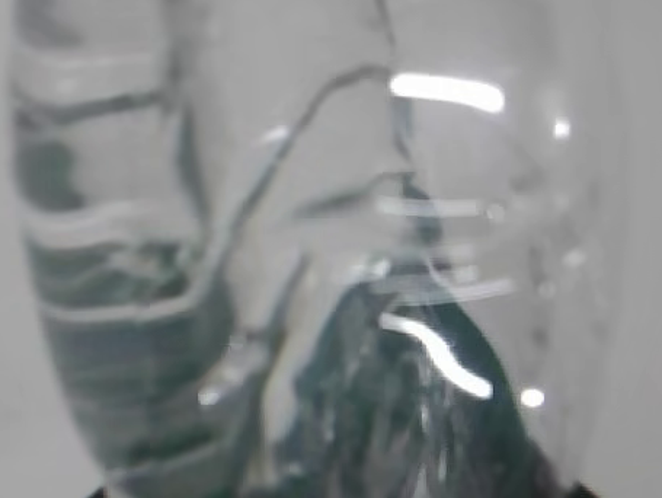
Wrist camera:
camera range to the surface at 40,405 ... 30.1 centimeters
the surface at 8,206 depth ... 28.8 centimeters
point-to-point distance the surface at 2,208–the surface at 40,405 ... 8.3 centimeters
